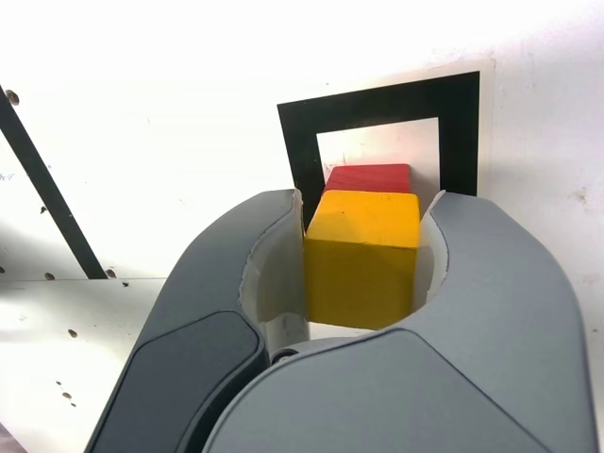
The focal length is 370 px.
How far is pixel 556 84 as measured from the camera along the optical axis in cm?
16.0

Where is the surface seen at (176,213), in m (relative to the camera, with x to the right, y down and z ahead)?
(-0.081, -0.009, 0.242)

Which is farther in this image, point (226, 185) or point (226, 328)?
point (226, 185)

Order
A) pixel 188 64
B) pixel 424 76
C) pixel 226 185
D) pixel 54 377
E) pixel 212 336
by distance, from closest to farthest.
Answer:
pixel 212 336, pixel 424 76, pixel 188 64, pixel 226 185, pixel 54 377

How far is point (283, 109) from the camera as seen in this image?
0.192 metres

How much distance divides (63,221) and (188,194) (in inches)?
4.37

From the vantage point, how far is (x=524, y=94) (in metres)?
0.164

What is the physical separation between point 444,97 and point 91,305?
31.0 cm

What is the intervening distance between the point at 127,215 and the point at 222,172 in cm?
8.3

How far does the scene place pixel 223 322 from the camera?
75 millimetres

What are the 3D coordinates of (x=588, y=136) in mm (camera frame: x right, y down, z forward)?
(132, -41, 167)

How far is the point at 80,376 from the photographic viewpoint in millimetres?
377

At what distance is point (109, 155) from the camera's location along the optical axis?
0.231 m

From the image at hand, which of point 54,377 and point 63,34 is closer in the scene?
point 63,34

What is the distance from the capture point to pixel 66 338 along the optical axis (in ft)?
1.137

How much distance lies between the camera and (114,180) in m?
0.240

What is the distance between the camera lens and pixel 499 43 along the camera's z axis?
0.157m

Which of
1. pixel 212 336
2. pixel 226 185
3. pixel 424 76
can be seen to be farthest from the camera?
pixel 226 185

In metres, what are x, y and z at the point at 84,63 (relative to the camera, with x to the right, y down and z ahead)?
(-0.120, -0.092, 0.204)

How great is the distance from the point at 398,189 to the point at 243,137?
0.298ft

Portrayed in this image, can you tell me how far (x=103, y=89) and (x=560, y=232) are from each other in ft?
0.864

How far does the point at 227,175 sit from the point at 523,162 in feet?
0.516

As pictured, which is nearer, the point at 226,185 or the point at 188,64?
the point at 188,64
